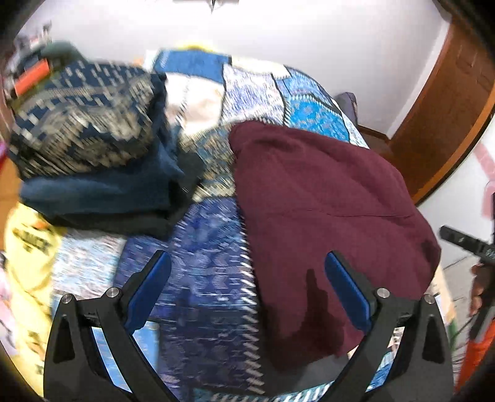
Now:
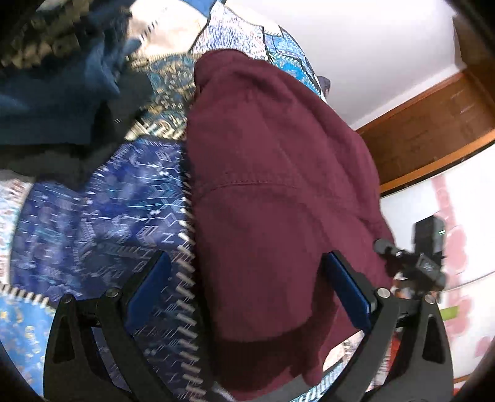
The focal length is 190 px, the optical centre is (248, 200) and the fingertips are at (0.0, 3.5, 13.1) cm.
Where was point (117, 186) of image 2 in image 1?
[195, 233]
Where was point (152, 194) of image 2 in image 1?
[221, 234]
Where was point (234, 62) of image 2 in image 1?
[253, 132]
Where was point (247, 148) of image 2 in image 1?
[272, 194]
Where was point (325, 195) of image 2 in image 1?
[339, 208]
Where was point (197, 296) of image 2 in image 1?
[257, 293]
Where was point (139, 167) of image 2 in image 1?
[209, 218]
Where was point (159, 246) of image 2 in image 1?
[230, 265]
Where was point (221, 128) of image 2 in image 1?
[255, 183]
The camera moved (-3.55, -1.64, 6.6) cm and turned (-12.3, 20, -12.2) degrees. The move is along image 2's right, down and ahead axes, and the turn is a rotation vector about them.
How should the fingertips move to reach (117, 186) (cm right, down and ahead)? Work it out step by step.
Match in image 1: (195, 233)
Lens distortion: too large to triangulate
Depth by eye ≈ 12.9 cm
Right of the camera ≈ -10.7 cm
Down from the camera ≈ -1.1 cm
From the fingertips = (right, down, depth) - fingertips = (-10.7, -1.1, 12.9) - (0.0, 3.5, 13.1) = (-10.7, -4.6, -0.2) cm
Between the fingers? no
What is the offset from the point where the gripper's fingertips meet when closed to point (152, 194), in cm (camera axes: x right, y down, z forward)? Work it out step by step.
Match in image 1: (221, 234)
Lens distortion: small
Without the rotation = (221, 234) rotated by (12.3, -20, 12.2) degrees = (145, 180)
Disparity in y = 180 - 194 = -14 px
Pixels from centre = 180 - 200 = -20 px
Depth = (focal length × move down - pixels from centre × move ahead) / disparity = (190 × (-1.64) - (-20) × 6.6) / (-14) = (-311.6 - (-132)) / (-14) = -179.6 / (-14) = 12.8 cm
Right of the camera ≈ -7.0 cm
Down from the camera ≈ -0.4 cm
From the fingertips = (right, down, depth) - fingertips = (-7.0, -0.4, 12.8) - (0.0, 3.5, 13.1) = (-7.0, -3.9, -0.3) cm
Between the fingers? no
